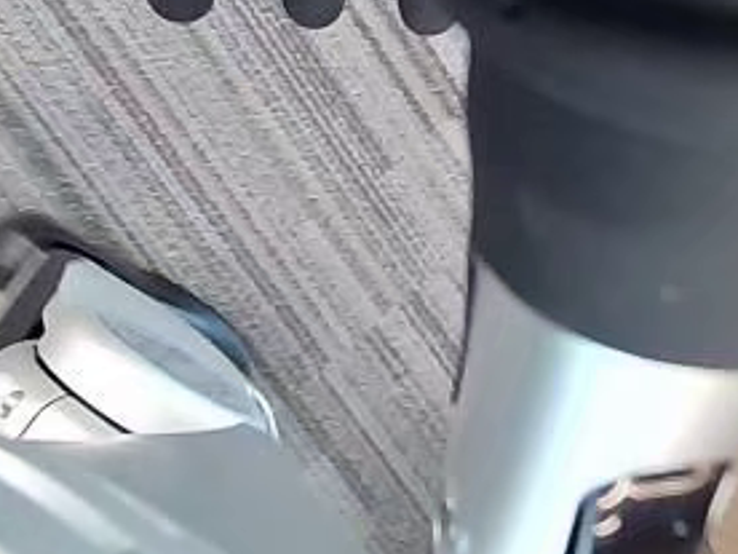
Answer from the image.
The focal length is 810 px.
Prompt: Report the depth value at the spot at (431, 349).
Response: Approx. 68.0 cm

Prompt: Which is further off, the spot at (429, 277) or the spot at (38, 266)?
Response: The spot at (429, 277)

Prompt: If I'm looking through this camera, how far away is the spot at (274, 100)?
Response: Approx. 61.6 cm

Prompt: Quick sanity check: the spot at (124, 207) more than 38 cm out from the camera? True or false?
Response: True

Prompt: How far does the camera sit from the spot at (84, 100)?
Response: Approx. 56.7 cm

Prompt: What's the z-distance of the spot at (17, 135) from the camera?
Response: Approx. 55.3 cm

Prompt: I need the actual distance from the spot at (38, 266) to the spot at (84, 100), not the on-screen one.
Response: Approx. 11.9 cm

